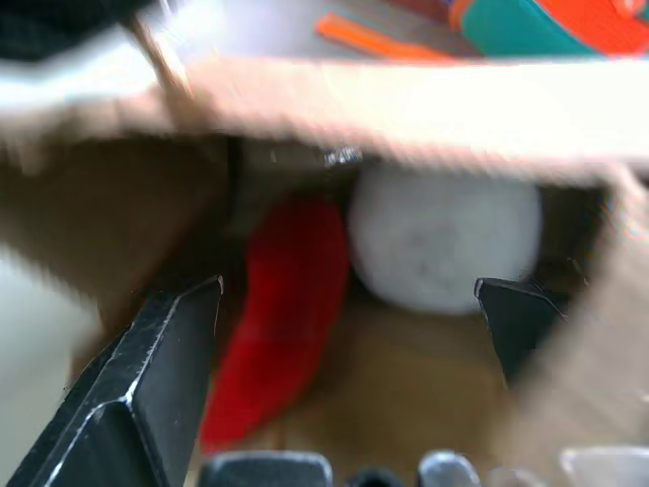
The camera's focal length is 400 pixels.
Out of pixel 156,413 and pixel 496,326, the one further from the camera is pixel 496,326.
The distance from the camera to pixel 546,325 comes out to 7.7 centimetres.
The range from the camera to pixel 157,432 is 6.1 centimetres.
Pixel 141,364 lies at roughly 6.0 centimetres from the camera.
In this image, the depth of pixel 584,360 is roughly 7.4 centimetres.
